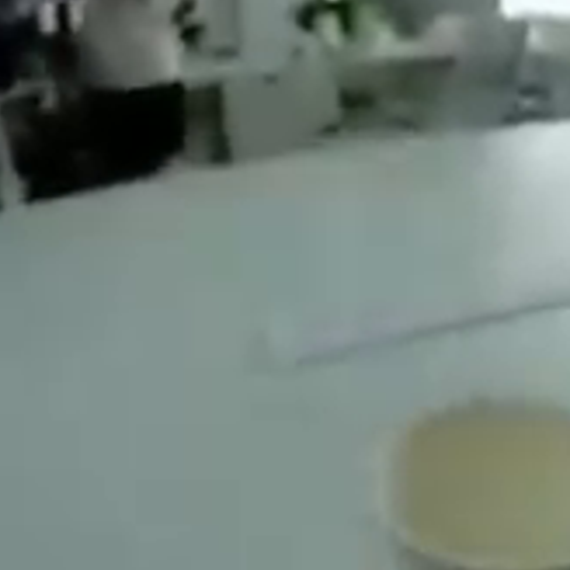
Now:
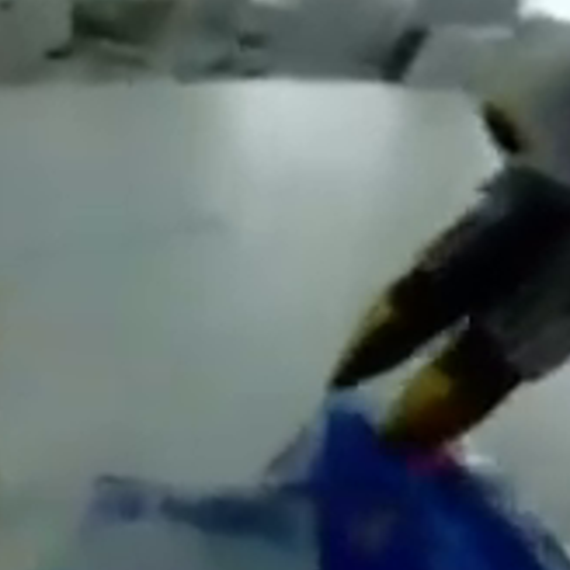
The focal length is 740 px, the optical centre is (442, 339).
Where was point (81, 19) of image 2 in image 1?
[348, 88]
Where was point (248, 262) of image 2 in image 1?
out of view
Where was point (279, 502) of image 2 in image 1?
out of view
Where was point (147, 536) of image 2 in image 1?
out of view
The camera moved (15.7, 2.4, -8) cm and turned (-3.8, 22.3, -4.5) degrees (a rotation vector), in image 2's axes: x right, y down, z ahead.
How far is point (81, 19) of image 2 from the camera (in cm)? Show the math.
Match in image 1: (348, 88)
Lens distortion: too large to triangulate
Estimated depth ≈ 278.1 cm
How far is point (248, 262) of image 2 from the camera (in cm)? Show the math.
Match in image 1: out of view, so can't triangulate
Estimated depth ≈ 54.8 cm
